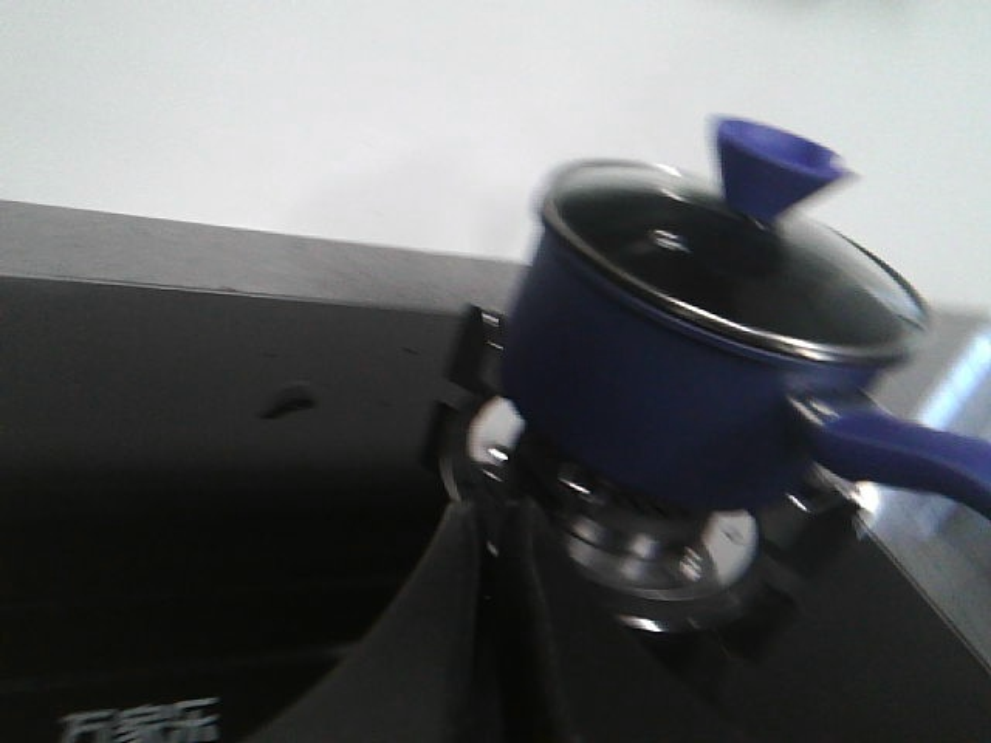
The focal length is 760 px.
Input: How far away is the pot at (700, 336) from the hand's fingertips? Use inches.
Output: About 6.3 in.
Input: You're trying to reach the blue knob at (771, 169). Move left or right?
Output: Easy: right.
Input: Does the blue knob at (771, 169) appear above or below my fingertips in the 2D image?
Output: The blue knob at (771, 169) appears above the fingertips in the 2D image.
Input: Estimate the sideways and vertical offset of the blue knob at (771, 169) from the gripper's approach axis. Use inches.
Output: Move the gripper 4.2 in to the right and 1.2 in up.
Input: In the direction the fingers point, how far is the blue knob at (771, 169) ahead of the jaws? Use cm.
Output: Approximately 19.7 cm.
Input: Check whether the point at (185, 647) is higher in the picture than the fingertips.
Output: No.
